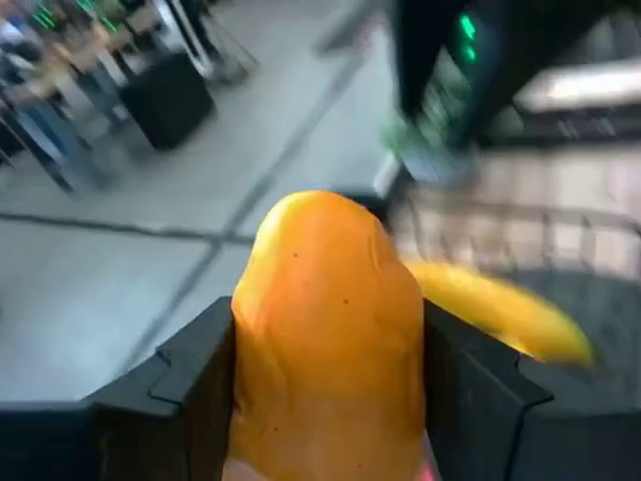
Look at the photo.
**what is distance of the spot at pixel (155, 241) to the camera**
2.4 meters

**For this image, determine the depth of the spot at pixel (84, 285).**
2.3 meters

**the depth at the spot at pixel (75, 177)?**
3.4 meters

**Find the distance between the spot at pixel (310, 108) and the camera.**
3.1 meters

